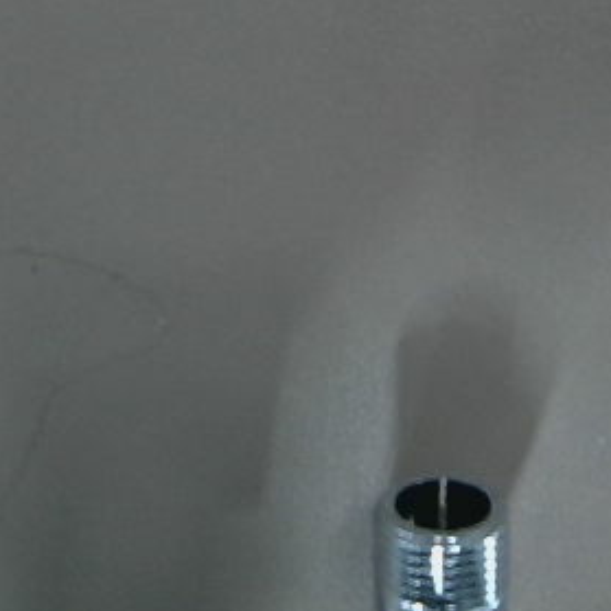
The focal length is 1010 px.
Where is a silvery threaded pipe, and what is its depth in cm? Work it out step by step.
Position in the image: (441, 526)
Edge pixels: (382, 586), (500, 586)
Size in pixels = 500 − 382 = 118 px
Real size ≈ 1.7 cm
Depth = focal length × real size / size in pixels = 1010 × 1.7 / 118 = 14.6 cm
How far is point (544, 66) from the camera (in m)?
0.17
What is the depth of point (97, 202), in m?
0.17
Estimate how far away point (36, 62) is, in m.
0.17
